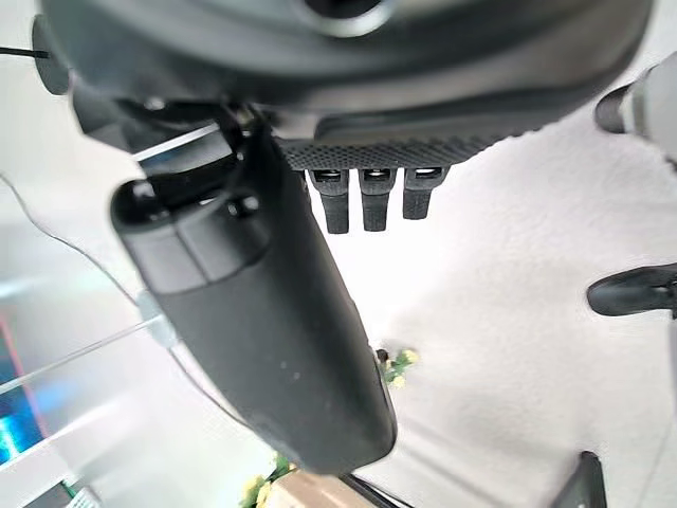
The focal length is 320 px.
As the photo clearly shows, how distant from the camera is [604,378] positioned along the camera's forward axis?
1.850 feet

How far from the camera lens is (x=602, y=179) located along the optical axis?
0.491 meters

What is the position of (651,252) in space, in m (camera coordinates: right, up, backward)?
(0.482, 0.018, -0.489)

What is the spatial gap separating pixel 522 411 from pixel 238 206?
0.775m

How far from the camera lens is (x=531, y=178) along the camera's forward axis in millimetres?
532

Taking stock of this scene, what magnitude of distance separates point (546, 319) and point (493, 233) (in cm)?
18.3

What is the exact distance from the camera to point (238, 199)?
0.180ft

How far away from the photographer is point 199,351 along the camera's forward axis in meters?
0.068

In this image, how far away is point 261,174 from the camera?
58 mm

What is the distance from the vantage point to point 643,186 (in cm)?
47.1

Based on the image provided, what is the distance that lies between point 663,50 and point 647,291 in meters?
0.332

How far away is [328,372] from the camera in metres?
0.078

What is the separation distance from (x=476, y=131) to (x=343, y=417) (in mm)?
76

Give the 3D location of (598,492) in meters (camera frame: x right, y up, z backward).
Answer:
(0.466, -0.411, -0.564)

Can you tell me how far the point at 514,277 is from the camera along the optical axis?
23.13 inches

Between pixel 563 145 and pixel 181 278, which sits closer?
pixel 181 278

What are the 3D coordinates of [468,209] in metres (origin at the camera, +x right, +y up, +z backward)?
(0.240, 0.102, -0.591)

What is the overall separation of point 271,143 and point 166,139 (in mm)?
18

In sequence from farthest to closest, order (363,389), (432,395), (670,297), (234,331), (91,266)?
(91,266), (432,395), (670,297), (363,389), (234,331)

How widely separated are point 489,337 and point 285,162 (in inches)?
26.51

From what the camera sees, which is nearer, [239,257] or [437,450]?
[239,257]

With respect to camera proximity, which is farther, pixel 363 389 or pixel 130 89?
pixel 363 389

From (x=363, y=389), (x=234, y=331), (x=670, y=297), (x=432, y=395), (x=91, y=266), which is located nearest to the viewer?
(x=234, y=331)
